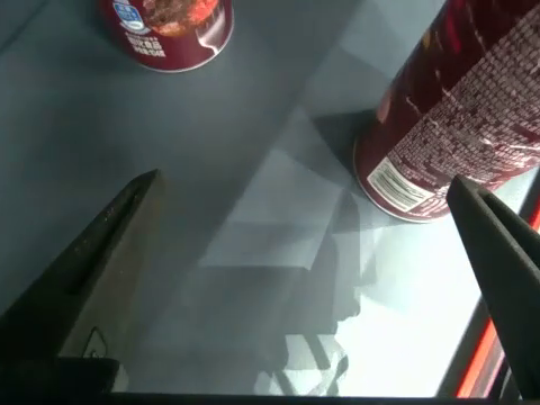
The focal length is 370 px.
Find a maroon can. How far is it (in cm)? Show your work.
Position in the image: (172, 32)
Endpoints: (118, 36), (230, 36)
Size in pixels = 230 - 118 = 112 px
True size ≈ 5.6 cm
Depth = focal length · true size / size in pixels = 370 · 5.6 / 112 = 18.5 cm
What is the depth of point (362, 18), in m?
0.218
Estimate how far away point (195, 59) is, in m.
0.195
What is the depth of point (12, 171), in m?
0.186
